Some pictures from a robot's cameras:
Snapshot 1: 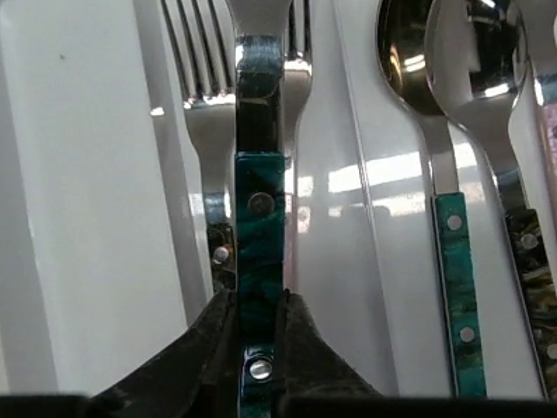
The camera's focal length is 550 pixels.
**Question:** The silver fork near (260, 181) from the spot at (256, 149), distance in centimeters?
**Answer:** 0.8 cm

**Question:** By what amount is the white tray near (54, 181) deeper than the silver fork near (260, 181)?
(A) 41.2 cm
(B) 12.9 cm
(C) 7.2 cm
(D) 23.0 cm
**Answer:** B

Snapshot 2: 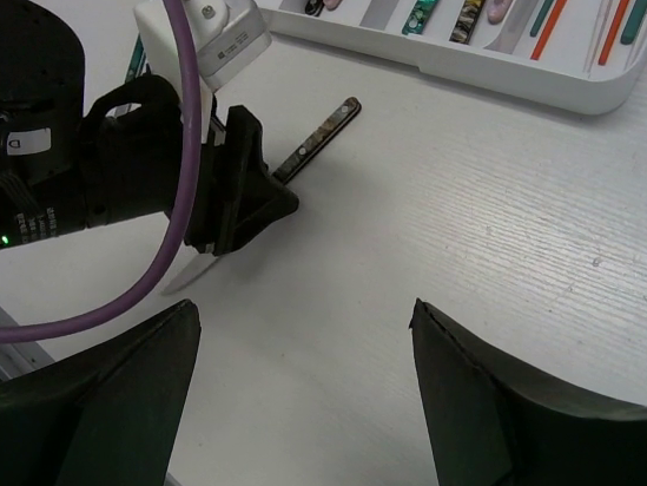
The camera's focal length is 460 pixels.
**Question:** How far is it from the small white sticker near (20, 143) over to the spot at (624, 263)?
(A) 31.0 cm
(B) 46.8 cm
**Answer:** A

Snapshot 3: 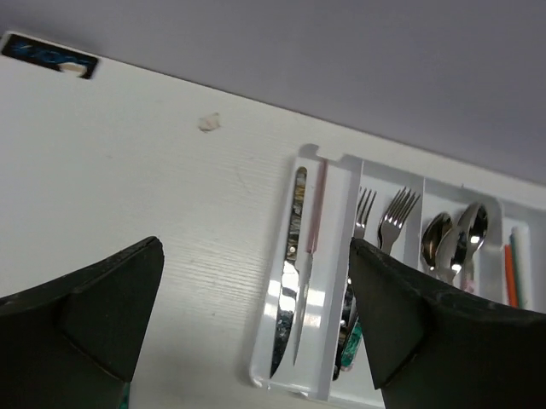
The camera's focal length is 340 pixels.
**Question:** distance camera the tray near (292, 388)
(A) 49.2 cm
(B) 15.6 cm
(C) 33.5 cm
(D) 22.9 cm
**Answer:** C

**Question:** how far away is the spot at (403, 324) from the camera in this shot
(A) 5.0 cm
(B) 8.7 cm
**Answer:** B

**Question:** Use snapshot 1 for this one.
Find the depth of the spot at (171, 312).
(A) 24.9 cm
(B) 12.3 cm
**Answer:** A

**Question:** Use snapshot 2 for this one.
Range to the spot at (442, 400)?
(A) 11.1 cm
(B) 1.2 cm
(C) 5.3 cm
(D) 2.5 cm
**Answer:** A

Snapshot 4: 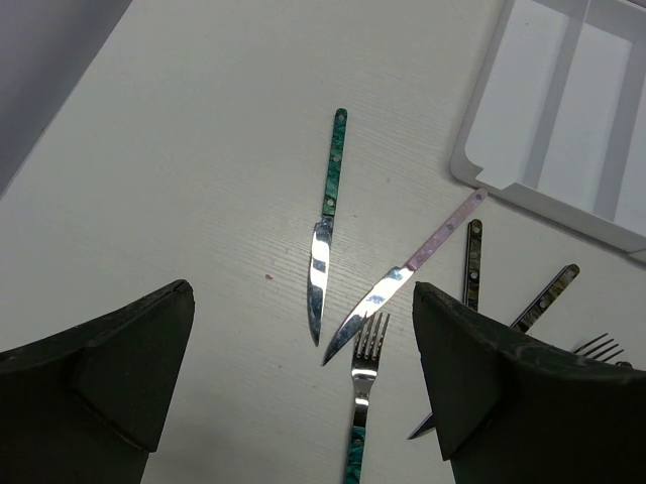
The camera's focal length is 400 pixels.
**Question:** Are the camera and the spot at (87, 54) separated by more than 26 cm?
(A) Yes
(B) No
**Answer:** A

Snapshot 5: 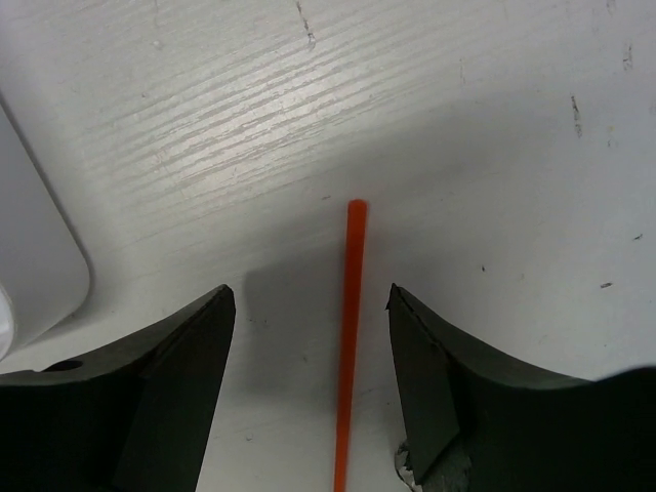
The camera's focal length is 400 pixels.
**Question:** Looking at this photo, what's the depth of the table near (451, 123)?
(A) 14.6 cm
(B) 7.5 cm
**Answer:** A

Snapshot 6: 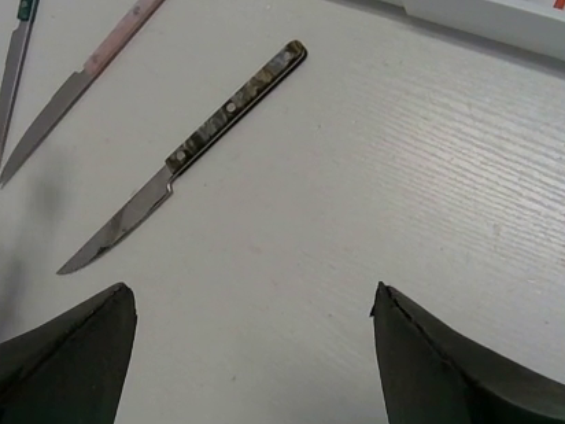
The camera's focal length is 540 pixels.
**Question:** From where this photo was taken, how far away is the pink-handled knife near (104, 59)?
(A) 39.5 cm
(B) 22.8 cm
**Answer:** A

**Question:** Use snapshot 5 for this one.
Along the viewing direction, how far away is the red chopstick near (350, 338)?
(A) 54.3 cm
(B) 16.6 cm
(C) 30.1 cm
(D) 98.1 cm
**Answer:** B

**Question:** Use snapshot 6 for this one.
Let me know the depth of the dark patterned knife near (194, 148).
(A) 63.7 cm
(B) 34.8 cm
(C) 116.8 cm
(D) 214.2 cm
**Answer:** B

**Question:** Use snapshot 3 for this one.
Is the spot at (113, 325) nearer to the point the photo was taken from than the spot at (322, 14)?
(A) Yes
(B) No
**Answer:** A

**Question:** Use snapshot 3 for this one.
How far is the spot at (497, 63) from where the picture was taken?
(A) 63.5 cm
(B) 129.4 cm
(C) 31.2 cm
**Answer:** C

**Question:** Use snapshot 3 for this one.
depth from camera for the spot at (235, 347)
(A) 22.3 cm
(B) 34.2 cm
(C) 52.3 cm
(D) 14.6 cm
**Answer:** B

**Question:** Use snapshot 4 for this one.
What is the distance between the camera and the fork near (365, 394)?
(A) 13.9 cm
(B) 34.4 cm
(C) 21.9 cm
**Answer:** B

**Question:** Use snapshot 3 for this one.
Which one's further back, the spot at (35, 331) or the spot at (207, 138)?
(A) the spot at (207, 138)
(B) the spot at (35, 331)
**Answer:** A

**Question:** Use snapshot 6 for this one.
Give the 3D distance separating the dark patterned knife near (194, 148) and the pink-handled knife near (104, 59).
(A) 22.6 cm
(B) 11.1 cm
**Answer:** B

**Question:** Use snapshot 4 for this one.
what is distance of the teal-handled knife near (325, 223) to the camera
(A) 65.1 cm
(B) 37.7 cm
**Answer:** B

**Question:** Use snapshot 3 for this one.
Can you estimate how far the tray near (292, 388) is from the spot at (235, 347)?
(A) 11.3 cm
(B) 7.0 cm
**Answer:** B

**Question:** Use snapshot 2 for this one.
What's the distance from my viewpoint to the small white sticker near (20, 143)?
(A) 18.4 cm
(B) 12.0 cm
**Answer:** A

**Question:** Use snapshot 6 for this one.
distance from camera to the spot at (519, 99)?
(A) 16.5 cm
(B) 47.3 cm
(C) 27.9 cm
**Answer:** C

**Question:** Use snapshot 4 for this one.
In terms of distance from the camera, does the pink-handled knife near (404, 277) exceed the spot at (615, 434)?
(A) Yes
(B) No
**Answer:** A

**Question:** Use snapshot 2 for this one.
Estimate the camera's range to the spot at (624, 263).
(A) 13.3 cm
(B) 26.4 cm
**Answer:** B

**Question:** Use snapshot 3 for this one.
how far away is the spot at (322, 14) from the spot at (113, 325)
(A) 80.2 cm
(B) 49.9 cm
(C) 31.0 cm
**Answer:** C

